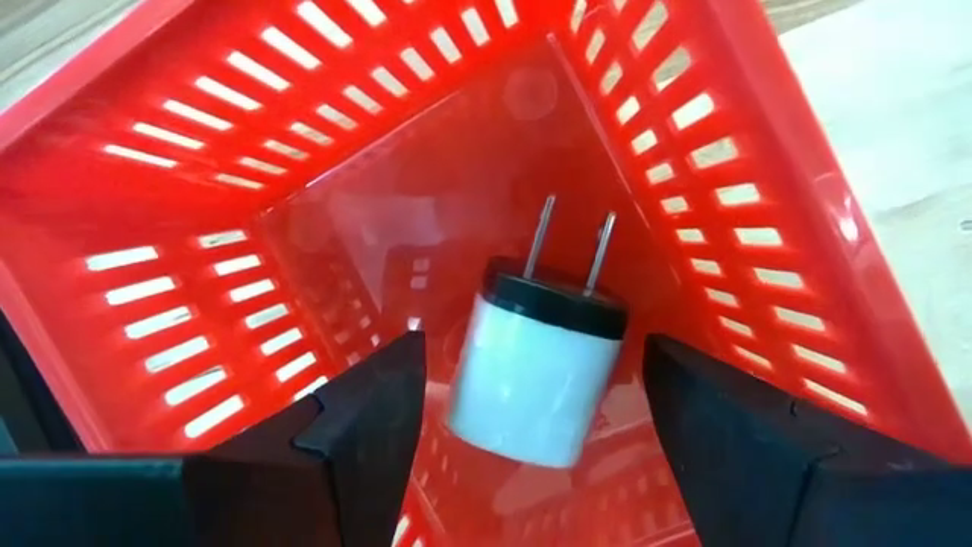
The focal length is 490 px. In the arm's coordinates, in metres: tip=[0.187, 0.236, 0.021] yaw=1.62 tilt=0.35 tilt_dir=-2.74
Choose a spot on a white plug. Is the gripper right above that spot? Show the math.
White plug: pixel (541, 379)
Spot straight below the gripper: (534, 363)
Error right in the picture ≈ 0.001 m
Error up in the picture ≈ 0.000 m
Picture right, in the arm's axes = (cos(yaw), sin(yaw)) = (cos(1.62), sin(1.62)) = (-0.049, 0.999)
Picture up, in the arm's axes = (-sin(yaw), cos(yaw)) = (-0.999, -0.049)
Move = error right * picture right + error up * picture up = 0.001 * (-0.049, 0.999) + 0.000 * (-0.999, -0.049) = (0.000, 0.001) m
Target = tip + move = (0.187, 0.236) + (0.000, 0.001) = (0.187, 0.237) m
Distance to move = sqrt(0.000^2 + 0.001^2) = 0.001 m
Lined up (within 0.02 m)? 0.001 < 0.02, so yes
